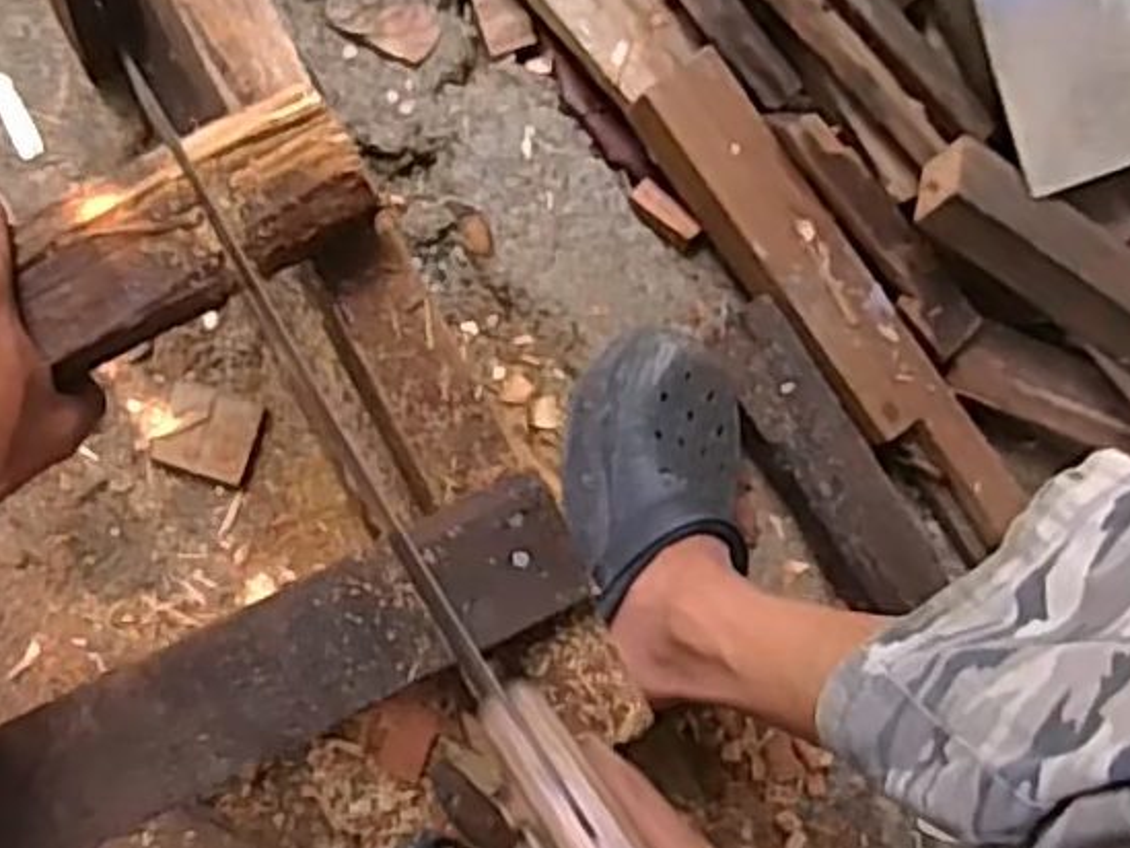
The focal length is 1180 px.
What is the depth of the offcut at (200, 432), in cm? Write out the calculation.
Edges: (150, 438), (251, 470)
Actual size ≈ 7.4 cm
Size in pixels = √((251 − 150)² + (470 − 438)²) = 106 px
Depth = focal length × actual size ÷ size in pixels = 1180 × 7.4 ÷ 106 = 82.4 cm
